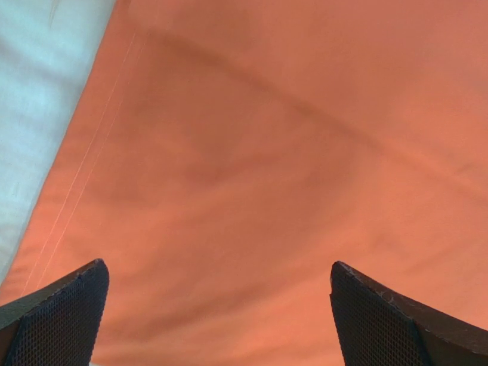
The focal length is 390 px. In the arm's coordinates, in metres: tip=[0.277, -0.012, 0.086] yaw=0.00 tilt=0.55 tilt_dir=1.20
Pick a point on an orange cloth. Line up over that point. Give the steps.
Orange cloth: at (303, 135)
Going straight down, the gripper lands at: (189, 203)
Error right in the picture ≈ 0.065 m
Error up in the picture ≈ 0.037 m
Picture right, in the arm's axes = (cos(yaw), sin(yaw)) = (cos(0.00), sin(0.00)) = (1.000, 0.000)
Picture up, in the arm's axes = (-sin(yaw), cos(yaw)) = (0.000, 1.000)
Move = error right * picture right + error up * picture up = 0.065 * (1.000, 0.000) + 0.037 * (0.000, 1.000) = (0.065, 0.037) m
New position = tip + move = (0.277, -0.012) + (0.065, 0.037) = (0.342, 0.025) m
Length of the move = sqrt(0.065^2 + 0.037^2) = 0.075 m
Already lined up (within 0.02 m)? 0.075 >= 0.02, so no
